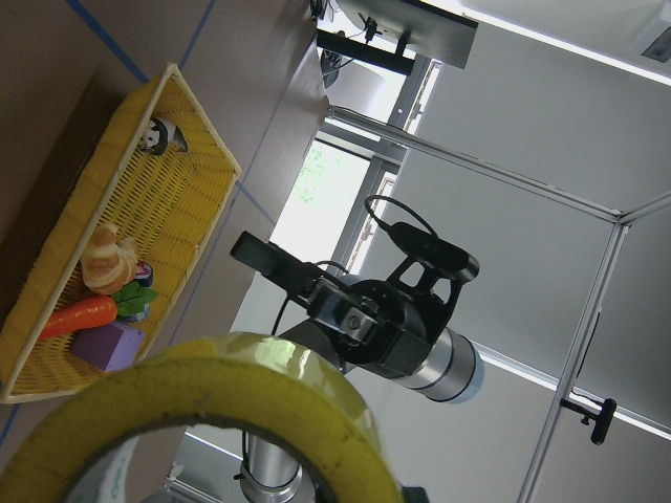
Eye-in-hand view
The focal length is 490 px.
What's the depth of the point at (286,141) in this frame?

Approximately 122.1 cm.

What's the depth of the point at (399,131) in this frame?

Approximately 142.2 cm.

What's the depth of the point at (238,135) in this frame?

Approximately 93.1 cm.

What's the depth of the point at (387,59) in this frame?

Approximately 117.9 cm.

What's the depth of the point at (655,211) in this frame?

Approximately 119.5 cm.

